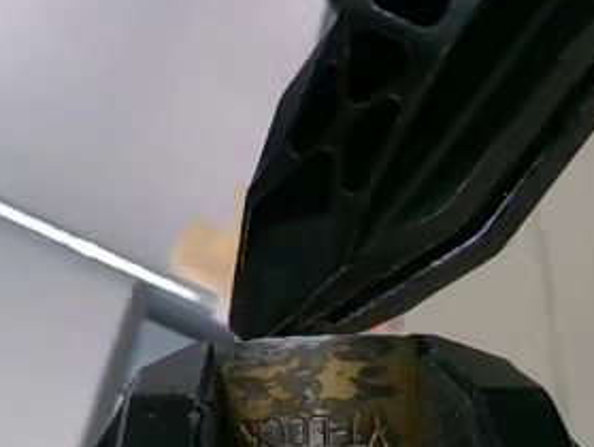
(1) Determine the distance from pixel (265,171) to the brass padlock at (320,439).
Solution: Approx. 3.5 cm
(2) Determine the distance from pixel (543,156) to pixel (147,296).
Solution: Approx. 89.3 cm
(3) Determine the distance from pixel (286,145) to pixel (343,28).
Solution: Approx. 1.5 cm
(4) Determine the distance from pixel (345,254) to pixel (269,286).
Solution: Approx. 1.3 cm
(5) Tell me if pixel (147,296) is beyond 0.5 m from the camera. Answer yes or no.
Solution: Yes
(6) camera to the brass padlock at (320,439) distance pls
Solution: Approx. 9.3 cm
